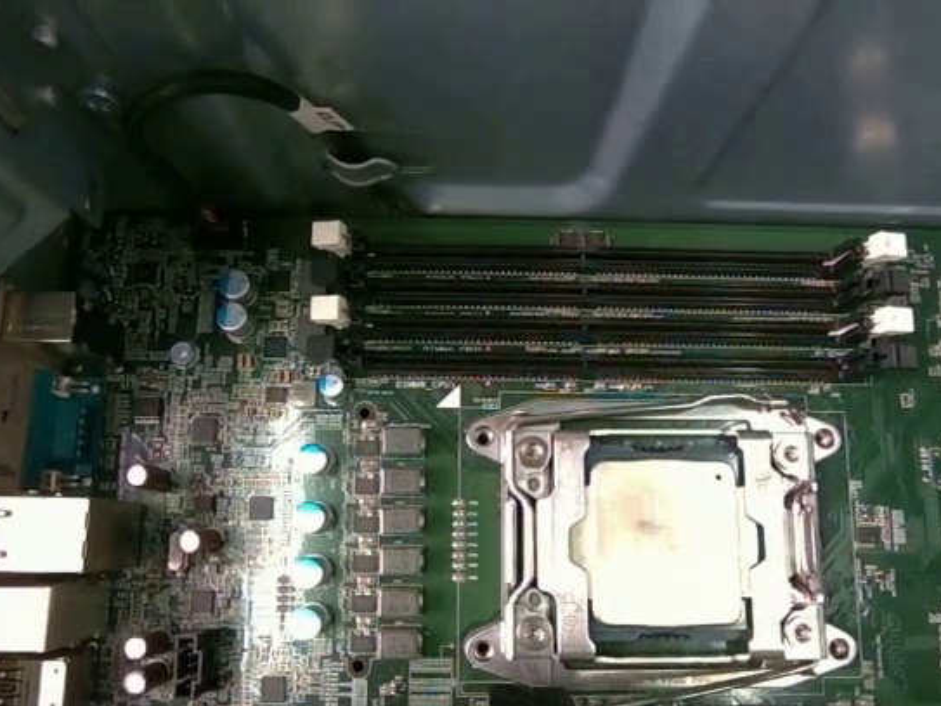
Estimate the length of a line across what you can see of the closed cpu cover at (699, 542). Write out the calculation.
Real size ≈ 8.2 cm
Edges: (502, 547), (816, 540)
Size in pixels = √((816 - 502)² + (547 - 540)²) = 314 px
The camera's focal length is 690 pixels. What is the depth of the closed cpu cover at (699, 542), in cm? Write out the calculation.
Depth = focal length × real size / size in pixels = 690 × 8.2 / 314 = 18.0 cm
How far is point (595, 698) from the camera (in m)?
0.175
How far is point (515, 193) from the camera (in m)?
0.192
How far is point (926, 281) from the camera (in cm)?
19.7
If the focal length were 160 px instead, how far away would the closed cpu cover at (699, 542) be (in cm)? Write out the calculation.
Depth = focal length × real size / size in pixels = 160 × 8.2 / 314 = 4.2 cm
